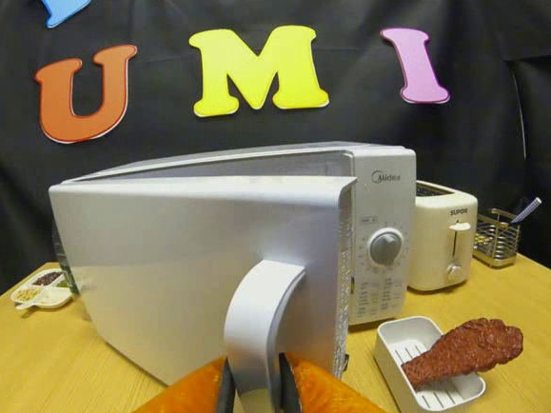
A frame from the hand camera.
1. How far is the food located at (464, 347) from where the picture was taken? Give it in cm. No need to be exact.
~21 cm
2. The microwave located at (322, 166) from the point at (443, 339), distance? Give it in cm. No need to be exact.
~23 cm
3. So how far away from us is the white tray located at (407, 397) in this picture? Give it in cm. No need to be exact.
~20 cm
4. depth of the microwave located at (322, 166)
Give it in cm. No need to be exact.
~30 cm
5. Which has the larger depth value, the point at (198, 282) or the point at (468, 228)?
the point at (468, 228)
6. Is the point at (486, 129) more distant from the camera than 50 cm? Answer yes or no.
yes
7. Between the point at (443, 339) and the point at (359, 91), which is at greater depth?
the point at (359, 91)
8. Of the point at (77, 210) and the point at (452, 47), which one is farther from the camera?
the point at (452, 47)
